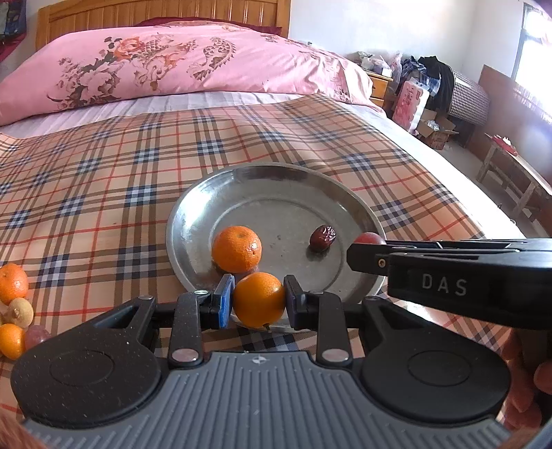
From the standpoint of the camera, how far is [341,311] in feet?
0.277

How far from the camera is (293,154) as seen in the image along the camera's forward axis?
13.97 inches

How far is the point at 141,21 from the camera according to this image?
1.242 meters

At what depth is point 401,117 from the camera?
200.2 centimetres

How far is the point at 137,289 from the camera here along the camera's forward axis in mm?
195

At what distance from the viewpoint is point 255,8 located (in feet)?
4.617

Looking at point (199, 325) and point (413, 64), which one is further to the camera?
point (413, 64)

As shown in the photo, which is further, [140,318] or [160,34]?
[160,34]

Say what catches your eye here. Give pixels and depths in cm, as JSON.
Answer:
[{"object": "round metal plate", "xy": [193, 210], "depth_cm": 25.3}, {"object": "mandarin", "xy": [236, 254], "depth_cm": 20.8}, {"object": "wrinkled dark red date", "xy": [322, 238], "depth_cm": 24.5}, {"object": "plaid cloth", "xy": [103, 180], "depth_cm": 29.9}, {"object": "small orange", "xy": [259, 298], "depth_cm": 12.6}]

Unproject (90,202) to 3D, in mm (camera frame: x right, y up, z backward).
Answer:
(-211, 20, -265)

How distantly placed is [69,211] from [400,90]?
8.423 ft

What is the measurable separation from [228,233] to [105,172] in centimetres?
23.4

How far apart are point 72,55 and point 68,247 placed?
2.257ft

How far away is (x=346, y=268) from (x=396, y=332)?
17.8 centimetres

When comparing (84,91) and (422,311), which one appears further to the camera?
(84,91)

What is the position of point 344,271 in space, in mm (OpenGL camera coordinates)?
(78, -51, -234)

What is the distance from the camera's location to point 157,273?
211mm

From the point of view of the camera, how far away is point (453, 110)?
189.5cm
